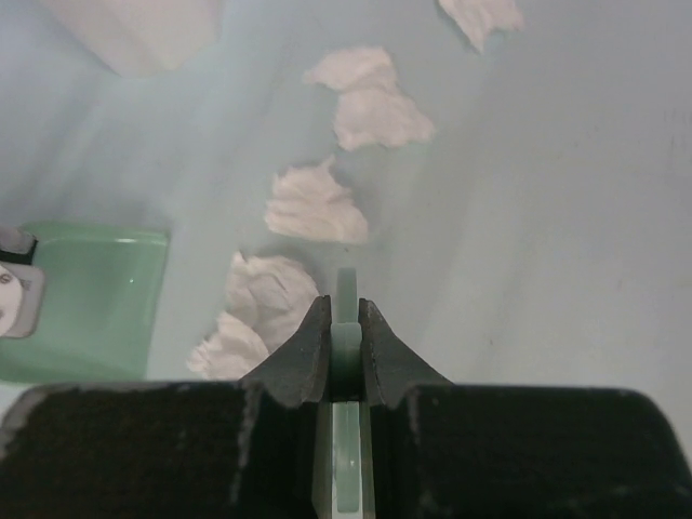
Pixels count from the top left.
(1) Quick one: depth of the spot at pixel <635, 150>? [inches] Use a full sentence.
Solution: The spot at pixel <635, 150> lies at roughly 14.8 inches from the camera.
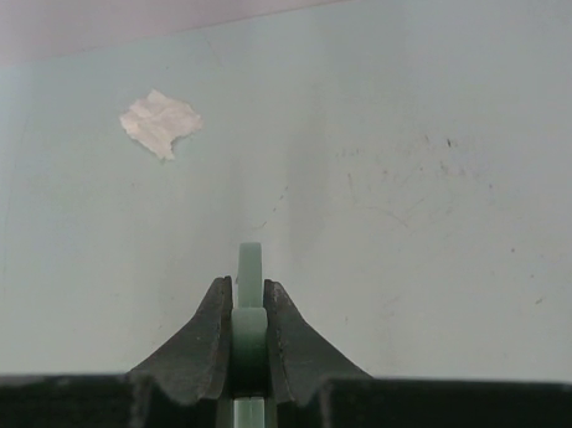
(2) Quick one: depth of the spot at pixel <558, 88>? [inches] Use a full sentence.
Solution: The spot at pixel <558, 88> lies at roughly 20.4 inches from the camera.
